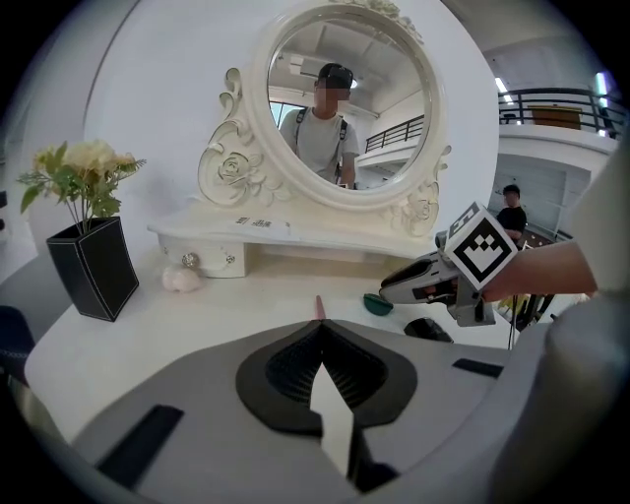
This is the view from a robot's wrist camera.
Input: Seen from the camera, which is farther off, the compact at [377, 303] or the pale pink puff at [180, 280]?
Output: the compact
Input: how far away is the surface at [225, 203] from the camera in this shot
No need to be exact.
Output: ~29 cm
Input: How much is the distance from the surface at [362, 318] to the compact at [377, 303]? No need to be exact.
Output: ~4 cm
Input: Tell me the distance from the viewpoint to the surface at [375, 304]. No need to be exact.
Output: ~24 cm
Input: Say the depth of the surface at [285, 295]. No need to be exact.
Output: ~24 cm
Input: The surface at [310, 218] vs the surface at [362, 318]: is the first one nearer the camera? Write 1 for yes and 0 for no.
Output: 0
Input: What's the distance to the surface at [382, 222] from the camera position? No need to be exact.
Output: ~39 cm
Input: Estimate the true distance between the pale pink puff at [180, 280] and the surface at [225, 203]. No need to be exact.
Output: ~19 cm
